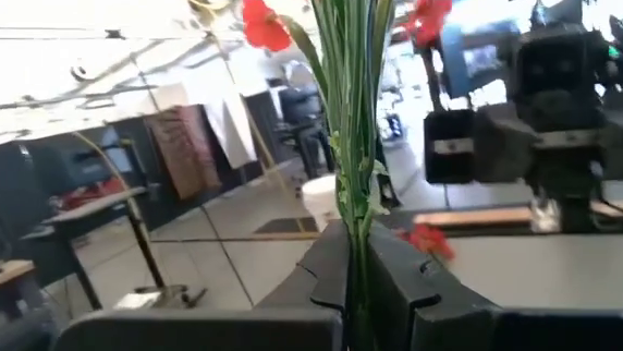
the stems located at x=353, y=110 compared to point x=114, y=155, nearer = The stems located at x=353, y=110.
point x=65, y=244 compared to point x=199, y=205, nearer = Point x=65, y=244.
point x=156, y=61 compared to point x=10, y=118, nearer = Point x=10, y=118.
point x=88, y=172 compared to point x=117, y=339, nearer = Point x=117, y=339.
